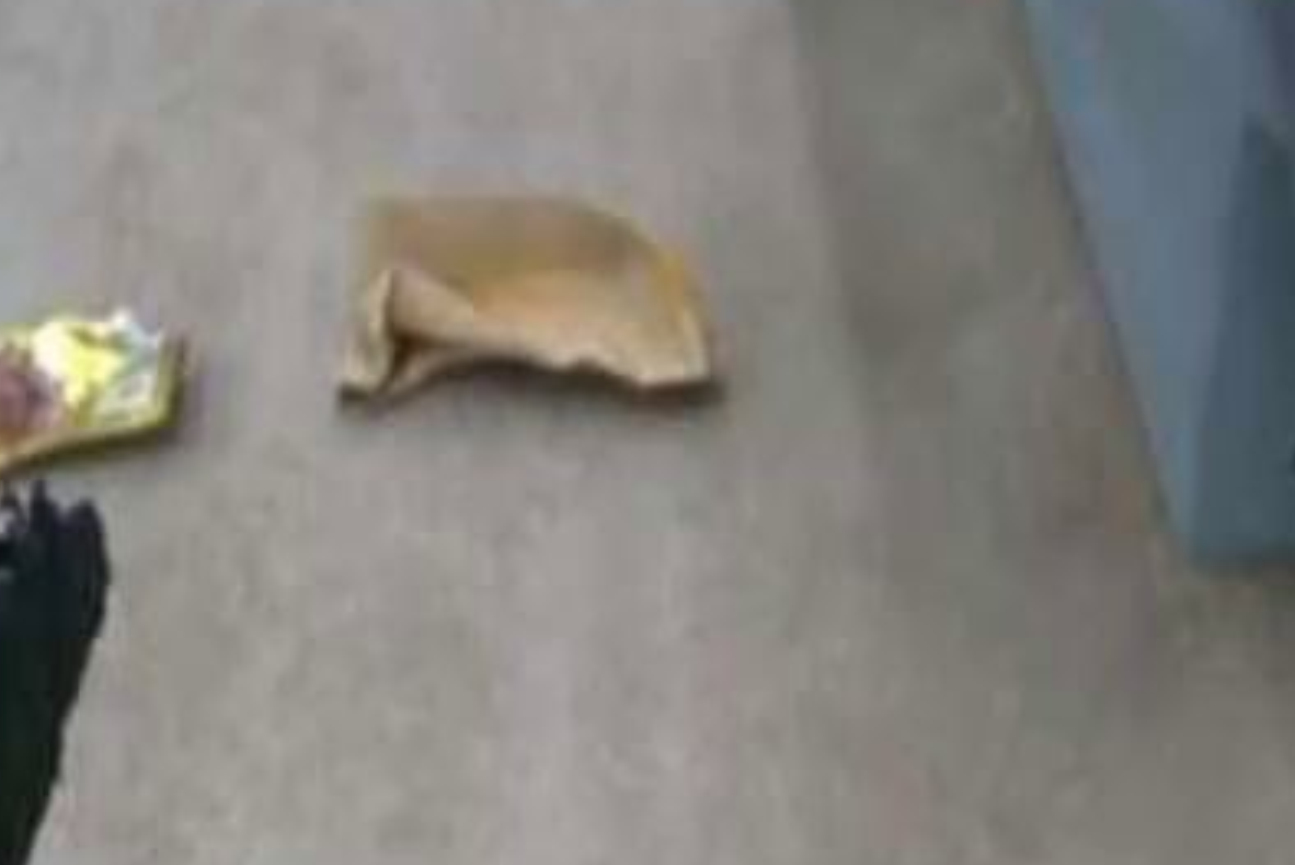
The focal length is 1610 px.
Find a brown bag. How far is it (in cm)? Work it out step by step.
Pixel: (524, 300)
Edge pixels: (358, 298), (699, 291)
Span in the image = √((699 − 358)² + (298 − 291)²) = 341 px
Real span ≈ 15.9 cm
Depth = focal length × real span / span in the image = 1610 × 15.9 / 341 = 75.1 cm
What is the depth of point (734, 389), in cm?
74.5
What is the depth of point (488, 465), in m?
0.740
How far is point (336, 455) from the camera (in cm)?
75.6
